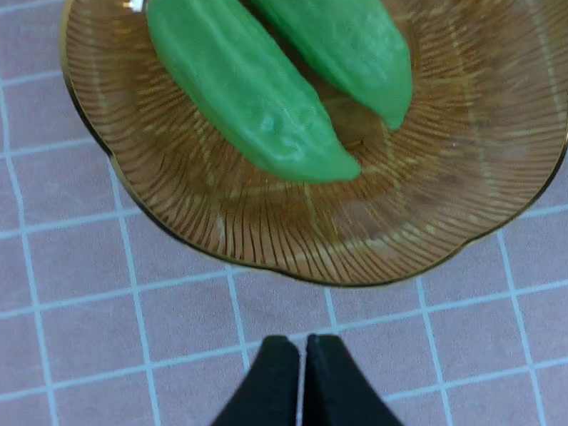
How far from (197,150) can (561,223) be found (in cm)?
19.7

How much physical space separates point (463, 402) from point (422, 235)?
0.292 ft

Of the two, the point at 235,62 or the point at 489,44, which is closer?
the point at 235,62

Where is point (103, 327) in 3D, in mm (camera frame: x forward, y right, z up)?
(319, -89, -57)

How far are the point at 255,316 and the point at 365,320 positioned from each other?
0.056 meters

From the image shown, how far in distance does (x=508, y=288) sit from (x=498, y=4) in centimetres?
15.0

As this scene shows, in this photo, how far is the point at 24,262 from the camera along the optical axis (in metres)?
0.320

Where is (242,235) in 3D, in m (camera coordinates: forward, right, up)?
(0.309, -0.020, -0.011)

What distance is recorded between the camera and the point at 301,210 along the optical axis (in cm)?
32.9

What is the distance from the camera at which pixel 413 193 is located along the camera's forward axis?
0.335 m

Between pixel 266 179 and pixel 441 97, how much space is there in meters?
0.104

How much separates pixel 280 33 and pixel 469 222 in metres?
0.130

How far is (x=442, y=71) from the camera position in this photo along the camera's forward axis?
1.138ft

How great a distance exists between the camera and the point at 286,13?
0.303 meters

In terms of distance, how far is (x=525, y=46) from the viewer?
1.107 feet

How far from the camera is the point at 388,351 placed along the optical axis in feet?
1.074

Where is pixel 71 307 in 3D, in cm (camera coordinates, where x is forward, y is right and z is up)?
(31.9, -10.5, -4.7)

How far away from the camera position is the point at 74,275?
0.321m

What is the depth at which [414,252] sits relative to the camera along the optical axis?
1.019ft
